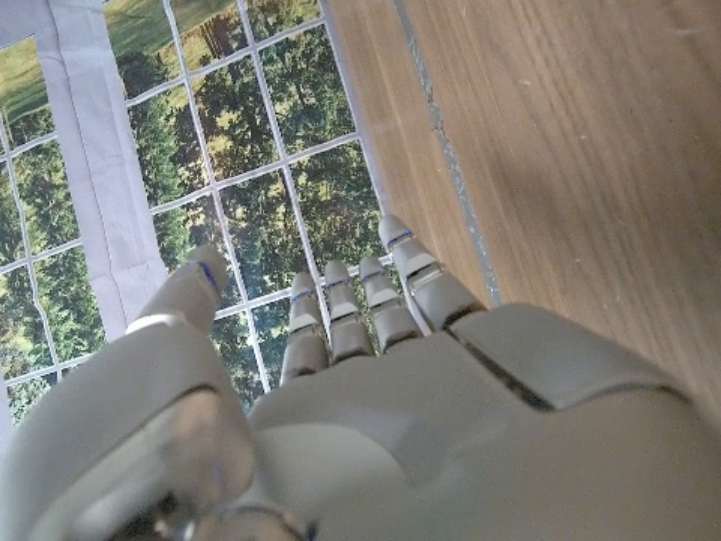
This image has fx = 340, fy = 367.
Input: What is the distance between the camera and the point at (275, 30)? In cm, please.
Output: 59.1
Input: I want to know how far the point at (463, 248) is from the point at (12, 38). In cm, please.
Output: 92.3
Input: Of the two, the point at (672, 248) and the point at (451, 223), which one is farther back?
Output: point at (451, 223)
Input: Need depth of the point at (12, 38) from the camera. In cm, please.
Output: 58.5
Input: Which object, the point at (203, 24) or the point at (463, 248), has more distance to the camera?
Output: point at (203, 24)
